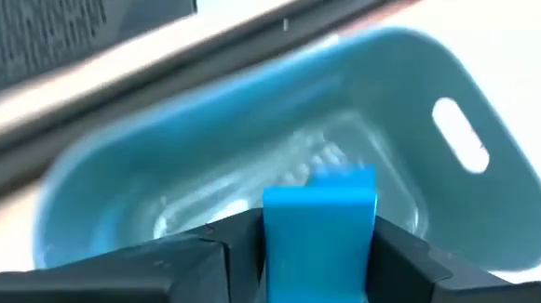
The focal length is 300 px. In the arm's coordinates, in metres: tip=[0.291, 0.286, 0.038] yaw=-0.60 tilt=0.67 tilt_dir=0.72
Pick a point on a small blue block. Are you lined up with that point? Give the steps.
Small blue block: pixel (317, 243)
Spot straight below the gripper: (309, 222)
Offset right in the picture ≈ -0.004 m
Offset up in the picture ≈ -0.009 m
Picture right, in the arm's axes = (cos(yaw), sin(yaw)) = (cos(-0.60), sin(-0.60)) = (0.825, -0.565)
Picture up, in the arm's axes = (-sin(yaw), cos(yaw)) = (0.565, 0.825)
Move = offset right * picture right + offset up * picture up = -0.004 * (0.825, -0.565) + (-0.009) * (0.565, 0.825) = (-0.008, -0.005) m
Goal = tip + move = (0.291, 0.286) + (-0.008, -0.005) = (0.283, 0.281) m
Length of the move = sqrt((-0.008)^2 + (-0.005)^2) = 0.009 m
Lined up (within 0.02 m)? 0.009 < 0.02, so yes
